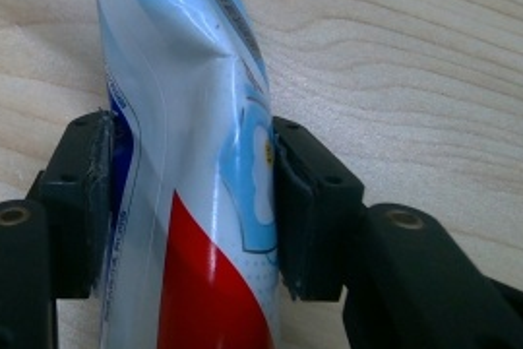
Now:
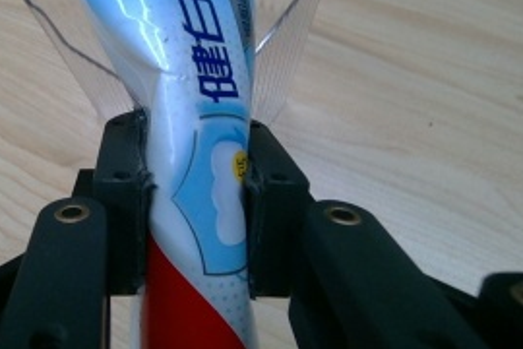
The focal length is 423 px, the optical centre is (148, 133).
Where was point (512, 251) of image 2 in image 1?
out of view
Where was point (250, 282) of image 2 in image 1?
on the gripper
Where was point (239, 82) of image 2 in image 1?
moved
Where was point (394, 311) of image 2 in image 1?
on the gripper
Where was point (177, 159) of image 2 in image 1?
moved
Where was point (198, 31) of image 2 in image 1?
moved
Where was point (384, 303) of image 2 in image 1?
on the gripper
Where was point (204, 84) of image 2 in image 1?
moved
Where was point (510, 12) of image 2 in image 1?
out of view
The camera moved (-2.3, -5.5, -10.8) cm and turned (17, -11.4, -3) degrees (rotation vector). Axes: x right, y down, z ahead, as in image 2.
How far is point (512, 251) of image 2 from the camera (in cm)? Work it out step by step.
In image 1: out of view, so can't triangulate
Depth by eye ≈ 20.5 cm
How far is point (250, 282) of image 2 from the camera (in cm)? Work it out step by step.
In image 1: it moves with the camera, so can't triangulate
Depth by eye ≈ 8.3 cm
